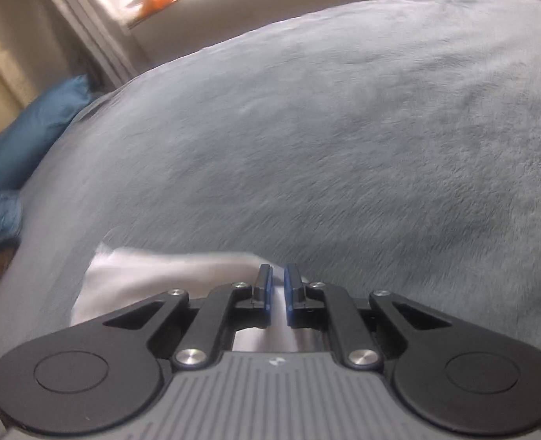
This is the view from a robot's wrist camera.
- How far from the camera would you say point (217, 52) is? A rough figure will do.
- 55 centimetres.
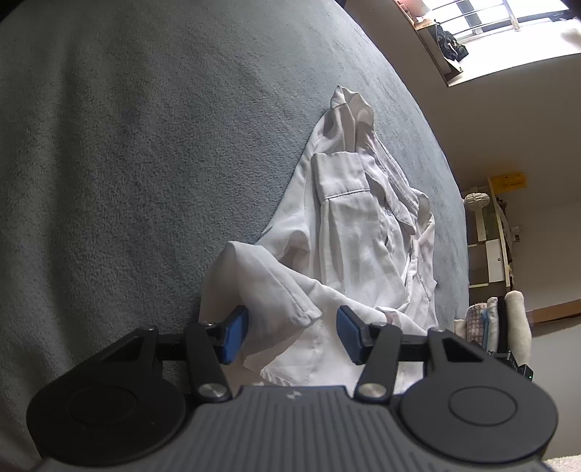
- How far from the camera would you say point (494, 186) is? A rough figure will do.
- 147 centimetres.
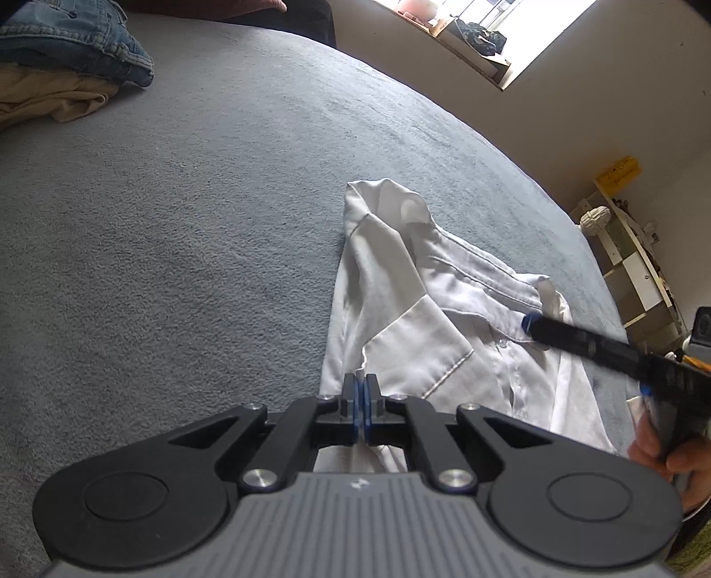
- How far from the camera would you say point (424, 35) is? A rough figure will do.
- 104 centimetres.
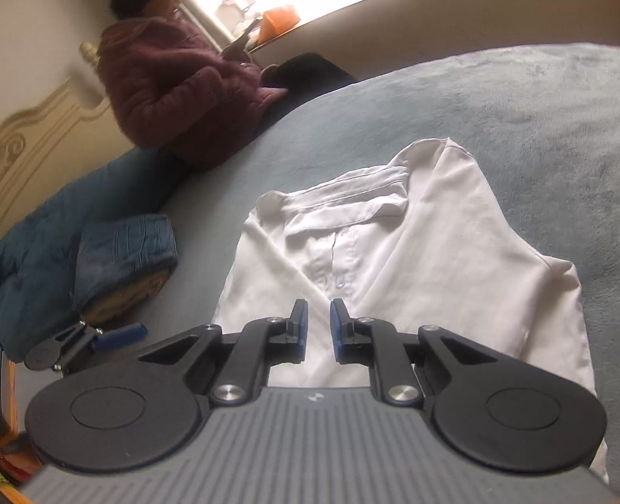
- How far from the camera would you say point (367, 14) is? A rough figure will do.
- 96 centimetres.
